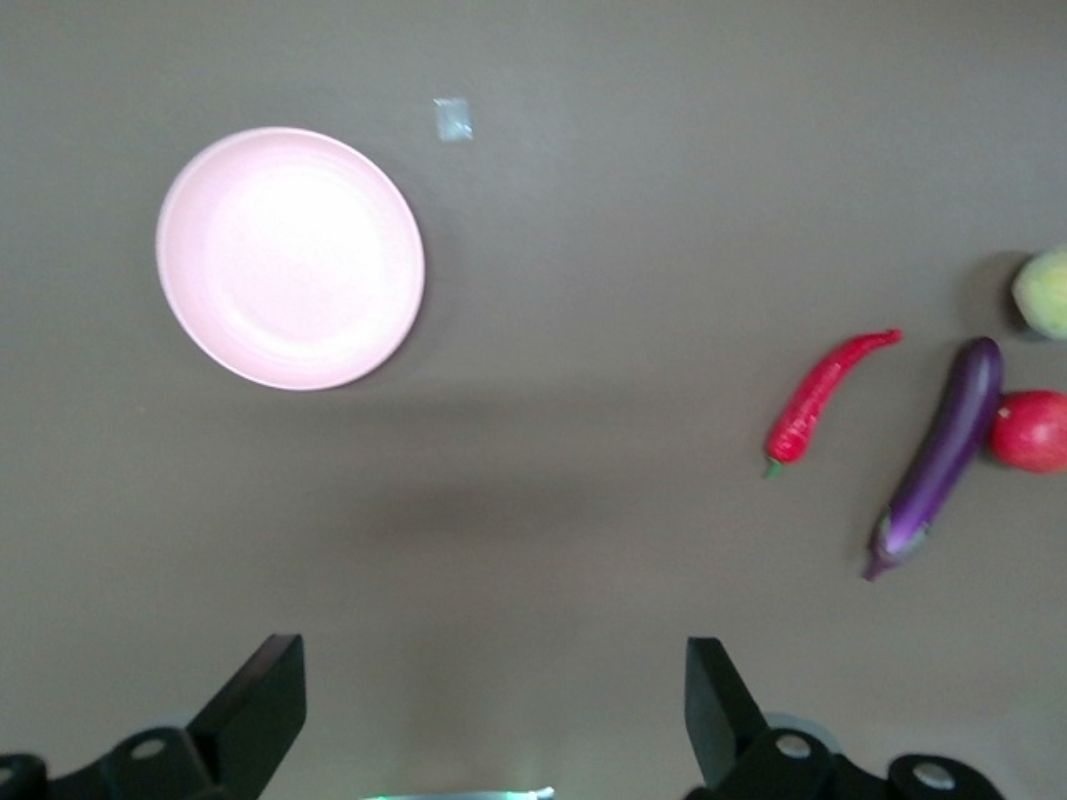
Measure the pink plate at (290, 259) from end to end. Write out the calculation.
True size ≈ 20.3 cm
Endpoints: (191, 160), (389, 357)
Size in the image = √((389 - 191)² + (357 - 160)²) = 279 px
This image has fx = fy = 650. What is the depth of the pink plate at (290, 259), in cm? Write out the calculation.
Depth = focal length × true size / size in the image = 650 × 20.3 / 279 = 47.3 cm
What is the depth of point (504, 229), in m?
0.531
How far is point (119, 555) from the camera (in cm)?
56.3
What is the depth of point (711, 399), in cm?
58.3
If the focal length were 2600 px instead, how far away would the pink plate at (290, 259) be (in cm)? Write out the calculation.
Depth = focal length × true size / size in the image = 2600 × 20.3 / 279 = 189.2 cm
